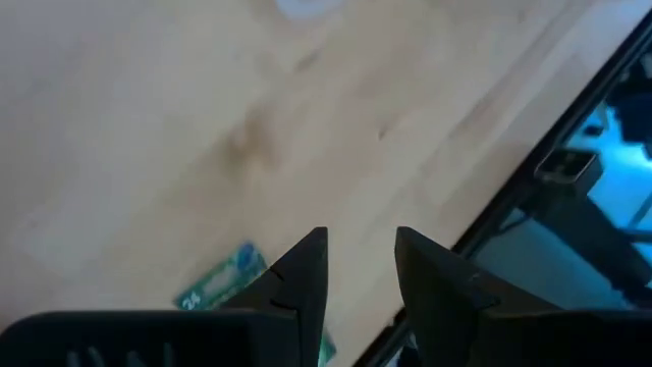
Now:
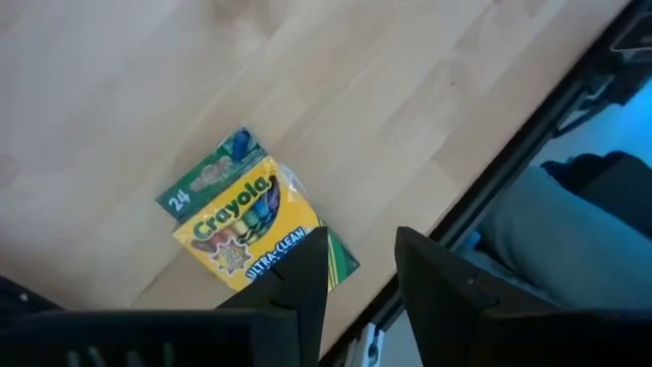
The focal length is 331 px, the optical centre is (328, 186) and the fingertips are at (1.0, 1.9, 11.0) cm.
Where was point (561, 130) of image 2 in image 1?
[501, 231]
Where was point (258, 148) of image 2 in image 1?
[259, 257]
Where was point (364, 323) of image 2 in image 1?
out of view
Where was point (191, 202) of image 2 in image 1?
[201, 302]
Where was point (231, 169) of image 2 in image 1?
[236, 275]
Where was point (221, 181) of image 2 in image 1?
[227, 285]
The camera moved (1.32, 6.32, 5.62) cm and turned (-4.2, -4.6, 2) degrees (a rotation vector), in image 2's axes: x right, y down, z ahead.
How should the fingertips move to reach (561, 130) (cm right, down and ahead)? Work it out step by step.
Match in image 1: (501, 231)
Lens distortion: small
Corrected for the turn = (501, 231) rotated by (4.2, 4.6, -2) degrees = (536, 201)
Shift in y = 201 - 130 = 71 px
Pixels from centre = 201 - 186 = 15 px
Depth = (focal length × move down - pixels from centre × move ahead) / shift = (331 × 6.32 - 15 × 5.62) / 71 = (2091.92 - 84.3) / 71 = 2007.62 / 71 = 28.3 cm
Right of the camera ≈ 20.2 cm
Down from the camera ≈ -4.8 cm
Offset = (right, down, depth) - fingertips = (20.2, -4.8, 28.3) - (1.0, 1.9, 11.0) = (19.2, -6.7, 17.3) cm
Between the fingers? no
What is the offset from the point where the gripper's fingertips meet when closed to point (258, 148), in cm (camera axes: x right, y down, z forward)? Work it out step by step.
Match in image 1: (259, 257)
Lens distortion: small
Corrected for the turn = (259, 257) rotated by (4.2, 4.6, -2) degrees = (289, 233)
Shift in y = 233 - 148 = 85 px
Pixels from centre = 233 - 186 = 47 px
Depth = (focal length × move down - pixels from centre × move ahead) / shift = (331 × 6.32 - 47 × 5.62) / 85 = (2091.92 - 264.14) / 85 = 1827.78 / 85 = 21.5 cm
Right of the camera = (x - centre x) × depth / focal length = (258 - 328) × 21.5 / 331 = -4.5 cm
Down from the camera = (y - centre y) × depth / focal length = (148 - 186) × 21.5 / 331 = -2.5 cm
Offset = (right, down, depth) - fingertips = (-4.5, -2.5, 21.5) - (1.0, 1.9, 11.0) = (-5.5, -4.4, 10.5) cm
Between the fingers? no
